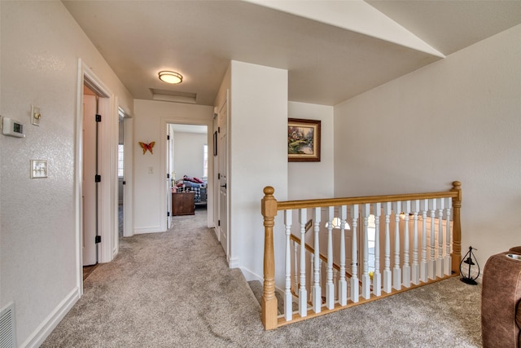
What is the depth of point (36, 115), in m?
1.354
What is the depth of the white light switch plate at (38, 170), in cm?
138.9
